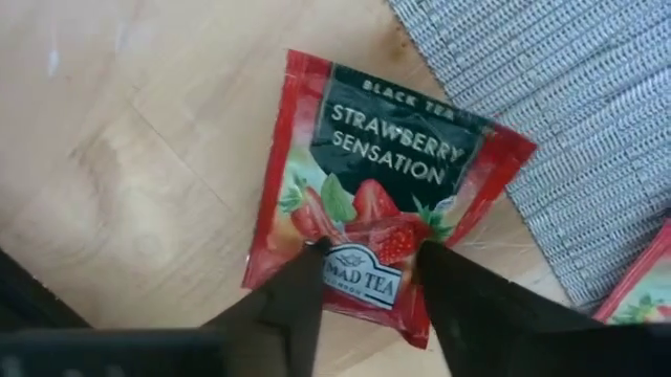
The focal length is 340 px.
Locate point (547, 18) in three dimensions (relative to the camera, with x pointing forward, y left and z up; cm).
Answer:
(7.4, -4.6, 3.8)

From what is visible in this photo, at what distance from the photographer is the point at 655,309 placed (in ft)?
0.312

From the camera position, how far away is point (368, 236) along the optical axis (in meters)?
0.092

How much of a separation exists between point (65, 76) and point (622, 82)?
0.461 feet

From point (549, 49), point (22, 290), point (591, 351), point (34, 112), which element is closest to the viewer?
point (591, 351)

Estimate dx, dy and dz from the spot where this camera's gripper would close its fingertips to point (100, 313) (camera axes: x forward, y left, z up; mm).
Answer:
(14, 98, -26)

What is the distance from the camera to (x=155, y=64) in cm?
8.8

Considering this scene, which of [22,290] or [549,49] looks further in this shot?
[22,290]

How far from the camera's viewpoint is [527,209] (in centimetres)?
8.9

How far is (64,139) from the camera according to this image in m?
0.099

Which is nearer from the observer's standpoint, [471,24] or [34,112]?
[471,24]

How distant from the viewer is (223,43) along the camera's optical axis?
0.279 feet

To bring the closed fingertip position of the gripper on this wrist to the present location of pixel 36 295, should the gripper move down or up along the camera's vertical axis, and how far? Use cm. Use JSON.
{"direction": "down", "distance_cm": 1.9}

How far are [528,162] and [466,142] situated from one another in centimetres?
1.7

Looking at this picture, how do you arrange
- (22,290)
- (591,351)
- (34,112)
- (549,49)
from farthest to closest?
1. (22,290)
2. (34,112)
3. (549,49)
4. (591,351)

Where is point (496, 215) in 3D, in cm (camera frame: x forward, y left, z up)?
(8.8, -4.1, -0.6)

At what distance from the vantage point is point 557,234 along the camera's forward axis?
9.0cm

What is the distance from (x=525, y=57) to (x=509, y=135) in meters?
0.018

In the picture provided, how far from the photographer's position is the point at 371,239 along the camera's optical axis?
9.2cm

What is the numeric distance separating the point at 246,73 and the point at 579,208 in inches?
3.62

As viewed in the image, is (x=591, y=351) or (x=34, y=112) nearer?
(x=591, y=351)

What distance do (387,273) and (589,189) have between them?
0.056m

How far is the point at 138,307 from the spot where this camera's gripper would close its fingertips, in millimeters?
85

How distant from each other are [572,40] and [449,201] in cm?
4.5

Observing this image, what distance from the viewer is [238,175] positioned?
3.80 inches

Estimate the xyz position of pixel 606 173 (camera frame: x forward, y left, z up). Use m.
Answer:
(0.083, -0.066, 0.005)

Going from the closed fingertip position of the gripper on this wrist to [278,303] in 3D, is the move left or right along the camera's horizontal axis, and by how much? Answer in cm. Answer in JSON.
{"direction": "left", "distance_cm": 2.2}
